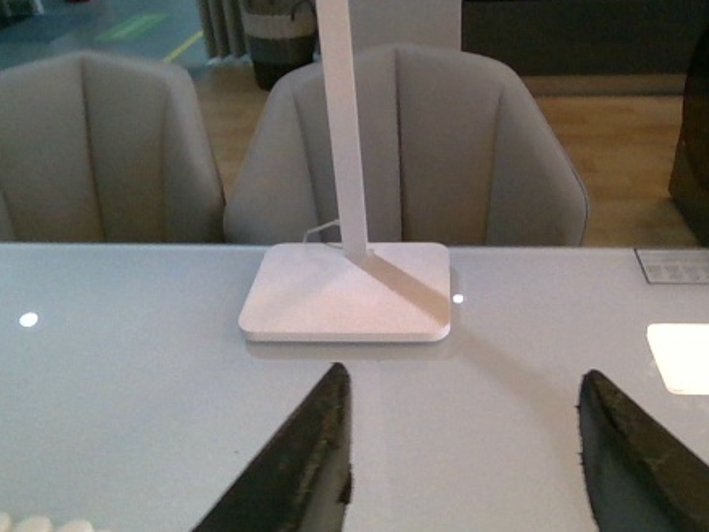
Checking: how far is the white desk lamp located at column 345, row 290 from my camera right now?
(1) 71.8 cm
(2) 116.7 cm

(1) 71.8 cm

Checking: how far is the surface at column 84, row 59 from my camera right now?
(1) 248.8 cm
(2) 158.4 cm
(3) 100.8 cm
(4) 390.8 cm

(3) 100.8 cm

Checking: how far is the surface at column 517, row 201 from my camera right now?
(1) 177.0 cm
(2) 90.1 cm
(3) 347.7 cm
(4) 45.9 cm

(2) 90.1 cm

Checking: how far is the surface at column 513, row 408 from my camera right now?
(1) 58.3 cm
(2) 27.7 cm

(1) 58.3 cm

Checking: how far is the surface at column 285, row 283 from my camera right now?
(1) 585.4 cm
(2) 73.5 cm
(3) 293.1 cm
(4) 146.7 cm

(2) 73.5 cm

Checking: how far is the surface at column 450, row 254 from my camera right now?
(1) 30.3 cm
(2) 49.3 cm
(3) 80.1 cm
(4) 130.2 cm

(3) 80.1 cm

